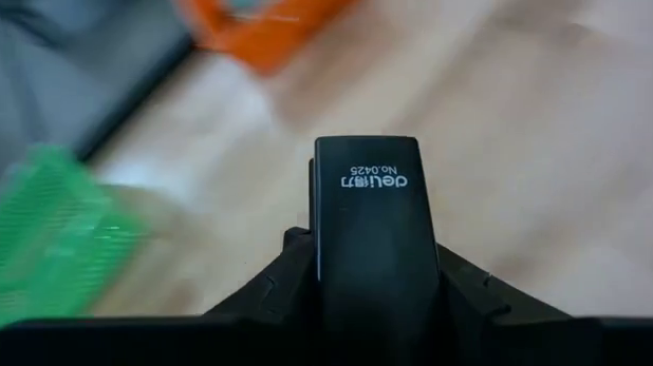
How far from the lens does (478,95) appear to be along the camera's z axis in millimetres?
220

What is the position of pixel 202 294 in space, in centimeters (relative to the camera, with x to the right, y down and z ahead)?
(-8.7, 7.9, 24.1)

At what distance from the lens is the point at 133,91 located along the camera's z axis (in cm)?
35.3

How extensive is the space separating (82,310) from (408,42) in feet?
1.09

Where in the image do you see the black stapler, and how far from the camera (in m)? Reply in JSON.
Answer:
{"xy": [374, 236], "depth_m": 0.080}

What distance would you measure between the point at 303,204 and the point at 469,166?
0.362ft

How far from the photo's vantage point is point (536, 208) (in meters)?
0.18

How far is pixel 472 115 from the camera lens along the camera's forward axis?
217mm

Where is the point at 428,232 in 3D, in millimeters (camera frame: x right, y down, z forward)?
(24, 12, 81)

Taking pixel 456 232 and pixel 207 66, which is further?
pixel 207 66

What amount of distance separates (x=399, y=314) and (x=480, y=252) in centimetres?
13.4

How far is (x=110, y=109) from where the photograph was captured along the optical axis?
35.4 centimetres

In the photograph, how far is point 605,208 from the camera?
173 millimetres

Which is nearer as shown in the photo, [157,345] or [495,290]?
[157,345]

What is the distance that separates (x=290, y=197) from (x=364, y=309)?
6.89 inches

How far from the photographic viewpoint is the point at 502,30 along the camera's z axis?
0.759 feet

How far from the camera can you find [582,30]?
0.21 m

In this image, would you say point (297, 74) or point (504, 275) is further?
point (297, 74)
